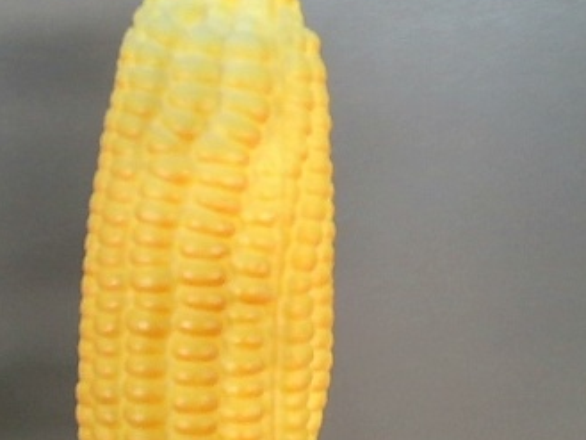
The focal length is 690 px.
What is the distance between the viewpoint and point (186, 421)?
0.110 metres

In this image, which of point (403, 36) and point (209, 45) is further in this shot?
point (403, 36)

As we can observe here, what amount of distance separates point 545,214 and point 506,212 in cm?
2.0

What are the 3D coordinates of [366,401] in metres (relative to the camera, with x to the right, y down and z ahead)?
(0.039, 0.098, 0.378)

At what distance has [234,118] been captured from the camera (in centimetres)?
10.5

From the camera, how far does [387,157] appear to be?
1.113 ft

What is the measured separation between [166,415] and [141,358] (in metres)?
0.010

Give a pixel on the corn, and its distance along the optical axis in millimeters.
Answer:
(209, 273), 106 millimeters

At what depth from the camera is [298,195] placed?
11.0 cm

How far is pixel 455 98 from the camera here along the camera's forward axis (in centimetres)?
33.2

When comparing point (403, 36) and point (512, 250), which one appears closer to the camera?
point (403, 36)

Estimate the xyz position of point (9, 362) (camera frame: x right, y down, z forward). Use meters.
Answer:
(-0.153, 0.077, 0.364)

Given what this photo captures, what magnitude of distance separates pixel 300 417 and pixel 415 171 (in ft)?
0.785

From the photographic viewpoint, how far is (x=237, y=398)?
0.111 metres

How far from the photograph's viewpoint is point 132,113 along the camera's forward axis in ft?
0.357

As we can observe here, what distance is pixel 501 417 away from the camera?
38.3 centimetres

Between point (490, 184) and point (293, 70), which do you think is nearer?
point (293, 70)

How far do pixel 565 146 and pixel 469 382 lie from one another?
0.133m
